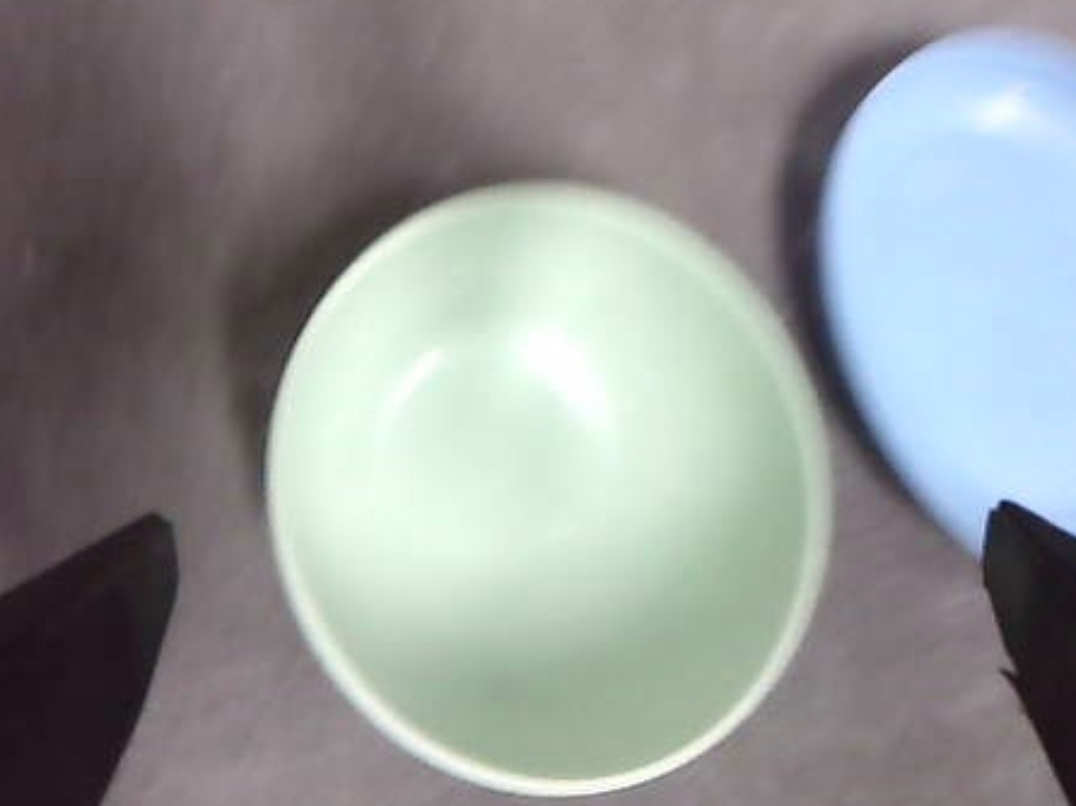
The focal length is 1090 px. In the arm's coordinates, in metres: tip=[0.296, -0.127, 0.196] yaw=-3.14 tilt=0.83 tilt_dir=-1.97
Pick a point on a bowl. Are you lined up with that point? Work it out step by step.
Bowl: at (546, 488)
Spot straight below the gripper: (314, 643)
Gap right in the image ≈ 0.059 m
Gap up in the image ≈ 0.042 m
Image right, in the arm's axes = (cos(yaw), sin(yaw)) = (cos(-3.14), sin(-3.14)) = (-1.000, -0.002)
Image up, in the arm's axes = (-sin(yaw), cos(yaw)) = (0.002, -1.000)
Move = gap right · image right + gap up · image up = 0.059 · (-1.000, -0.002) + 0.042 · (0.002, -1.000) = (-0.059, -0.042) m
Goal = tip + move = (0.296, -0.127) + (-0.059, -0.042) = (0.237, -0.169) m
Length of the move = √((-0.059)² + (-0.042)²) = 0.072 m
Lined up (within 0.02 m)? 0.072 ≥ 0.02, so no
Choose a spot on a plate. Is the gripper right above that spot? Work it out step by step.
Plate: at (1053, 302)
Spot straight below the gripper: (314, 643)
Gap right in the image ≈ 0.252 m
Gap up in the image ≈ 0.124 m
Image right, in the arm's axes = (cos(yaw), sin(yaw)) = (cos(-3.14), sin(-3.14)) = (-1.000, -0.002)
Image up, in the arm's axes = (-sin(yaw), cos(yaw)) = (0.002, -1.000)
Move = gap right · image right + gap up · image up = 0.252 · (-1.000, -0.002) + 0.124 · (0.002, -1.000) = (-0.252, -0.125) m
Goal = tip + move = (0.296, -0.127) + (-0.252, -0.125) = (0.044, -0.252) m
Length of the move = √((-0.252)² + (-0.125)²) = 0.281 m
Lined up (within 0.02 m)? 0.281 ≥ 0.02, so no
